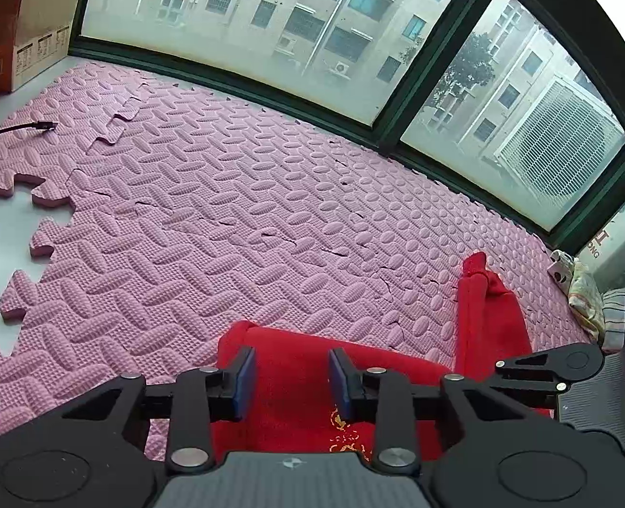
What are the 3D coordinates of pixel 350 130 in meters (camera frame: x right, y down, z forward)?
(0.066, -0.213, 0.585)

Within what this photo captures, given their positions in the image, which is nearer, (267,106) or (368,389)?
(368,389)

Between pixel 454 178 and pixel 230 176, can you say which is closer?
pixel 230 176

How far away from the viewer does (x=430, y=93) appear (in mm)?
540

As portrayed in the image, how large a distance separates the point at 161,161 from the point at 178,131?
67 mm

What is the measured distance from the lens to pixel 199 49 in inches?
19.61

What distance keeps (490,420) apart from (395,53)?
0.60 meters

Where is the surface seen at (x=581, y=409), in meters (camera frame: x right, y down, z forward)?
(0.173, 0.095, 0.160)

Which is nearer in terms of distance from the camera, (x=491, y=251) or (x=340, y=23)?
(x=340, y=23)

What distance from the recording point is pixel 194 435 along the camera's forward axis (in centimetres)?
6.4

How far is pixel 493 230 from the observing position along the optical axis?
62.4 centimetres

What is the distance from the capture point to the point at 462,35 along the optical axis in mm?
463

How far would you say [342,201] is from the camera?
1.356 feet

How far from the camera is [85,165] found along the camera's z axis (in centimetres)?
26.7

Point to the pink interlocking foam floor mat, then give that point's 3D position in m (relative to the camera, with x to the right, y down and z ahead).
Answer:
(206, 200), at (-0.095, -0.049, 0.308)

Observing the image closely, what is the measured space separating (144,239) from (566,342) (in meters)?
0.62

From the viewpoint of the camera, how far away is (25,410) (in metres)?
0.13

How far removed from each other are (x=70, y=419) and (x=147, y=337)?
5.71 inches
